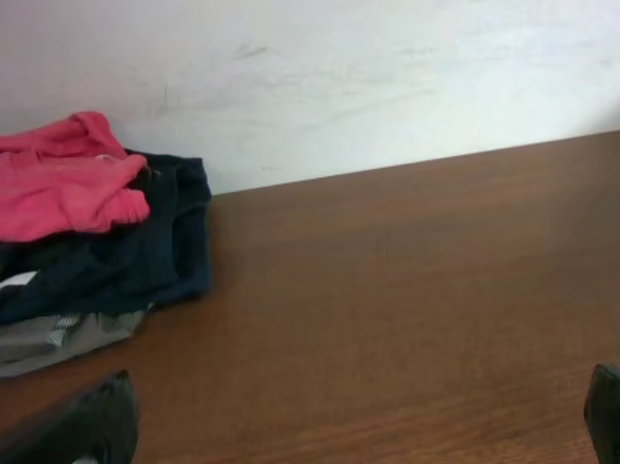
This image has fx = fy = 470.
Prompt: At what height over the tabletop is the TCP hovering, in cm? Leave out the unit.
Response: 17.3

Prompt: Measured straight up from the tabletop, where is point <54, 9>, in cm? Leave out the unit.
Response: 24.1

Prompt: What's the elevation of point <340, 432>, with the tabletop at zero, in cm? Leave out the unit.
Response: 0.0

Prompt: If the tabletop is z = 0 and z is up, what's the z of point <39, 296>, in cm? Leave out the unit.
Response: 5.7

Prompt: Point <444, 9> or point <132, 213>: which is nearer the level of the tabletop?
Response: point <132, 213>

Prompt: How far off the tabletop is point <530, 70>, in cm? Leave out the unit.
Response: 10.1

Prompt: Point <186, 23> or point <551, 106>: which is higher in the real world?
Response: point <186, 23>

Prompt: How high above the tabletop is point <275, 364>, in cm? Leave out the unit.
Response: 0.0

